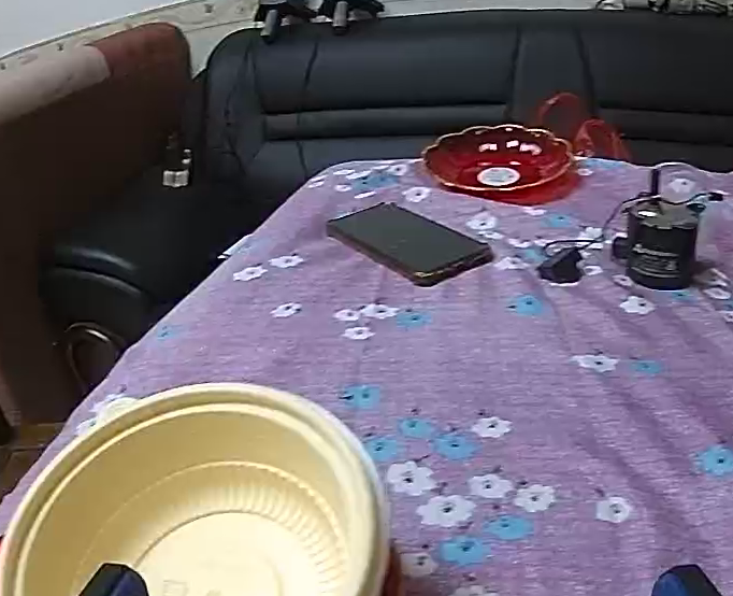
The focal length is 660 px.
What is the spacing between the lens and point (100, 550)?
0.796 feet

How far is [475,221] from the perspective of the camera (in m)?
0.61

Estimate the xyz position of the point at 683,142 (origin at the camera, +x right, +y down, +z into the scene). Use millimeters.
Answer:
(716, -376, 1369)

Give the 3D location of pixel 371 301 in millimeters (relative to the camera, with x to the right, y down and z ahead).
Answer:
(4, 3, 505)

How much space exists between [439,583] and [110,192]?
4.886 ft

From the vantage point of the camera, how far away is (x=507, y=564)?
279 mm

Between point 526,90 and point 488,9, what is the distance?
349 mm

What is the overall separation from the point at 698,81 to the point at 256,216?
1.12 m

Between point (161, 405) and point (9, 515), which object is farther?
point (9, 515)

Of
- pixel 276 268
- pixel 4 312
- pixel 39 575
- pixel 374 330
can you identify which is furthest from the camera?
pixel 4 312

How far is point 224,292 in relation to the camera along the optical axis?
528 mm

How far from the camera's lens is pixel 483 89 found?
4.812 ft

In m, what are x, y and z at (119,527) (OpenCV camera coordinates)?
(-0.105, 0.093, 0.252)

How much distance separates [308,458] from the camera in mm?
238

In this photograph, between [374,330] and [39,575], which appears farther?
[374,330]

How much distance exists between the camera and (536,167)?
0.71 meters

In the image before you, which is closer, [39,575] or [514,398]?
[39,575]

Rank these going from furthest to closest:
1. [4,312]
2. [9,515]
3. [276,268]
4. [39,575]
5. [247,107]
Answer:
[247,107]
[4,312]
[276,268]
[9,515]
[39,575]

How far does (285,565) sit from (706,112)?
4.851 feet

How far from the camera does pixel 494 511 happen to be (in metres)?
0.31

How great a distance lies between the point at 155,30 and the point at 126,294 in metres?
0.89

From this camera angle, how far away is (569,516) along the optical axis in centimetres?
30.0

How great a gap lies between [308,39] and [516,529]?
1521 millimetres
